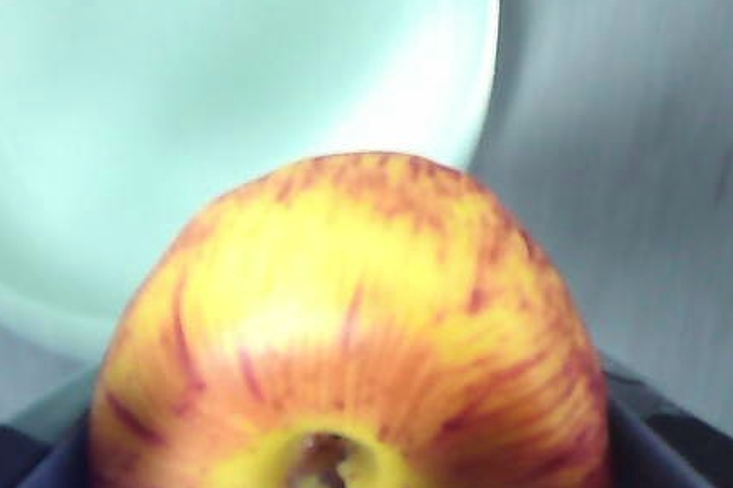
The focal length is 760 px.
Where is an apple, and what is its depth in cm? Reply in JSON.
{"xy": [351, 363], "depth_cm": 8.3}
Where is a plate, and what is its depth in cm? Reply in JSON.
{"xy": [107, 14], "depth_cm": 25.3}
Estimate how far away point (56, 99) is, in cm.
25.3
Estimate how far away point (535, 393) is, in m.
0.09
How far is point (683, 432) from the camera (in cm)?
9.8
